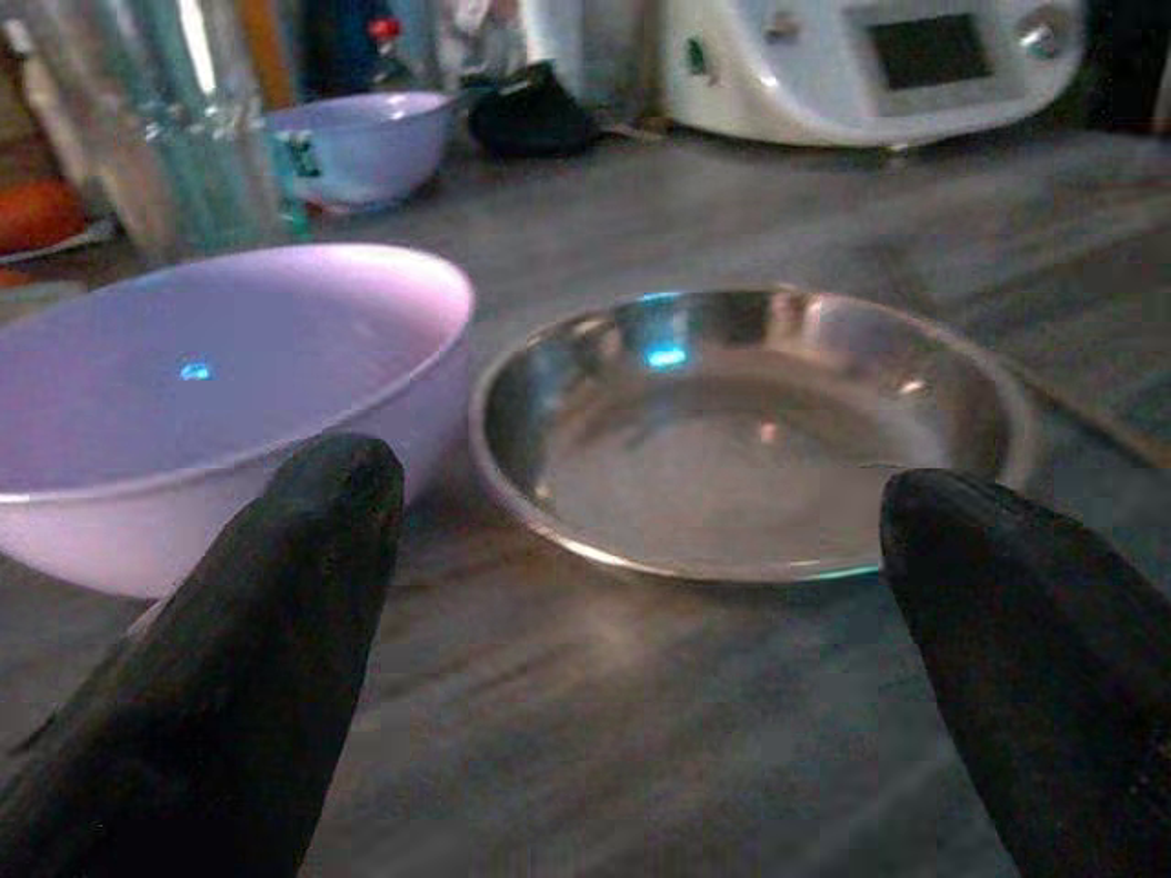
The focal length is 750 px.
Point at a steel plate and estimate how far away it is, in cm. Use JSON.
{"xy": [751, 427], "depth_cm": 24.7}
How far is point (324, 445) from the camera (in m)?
0.09
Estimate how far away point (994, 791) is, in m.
0.07
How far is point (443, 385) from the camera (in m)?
0.18
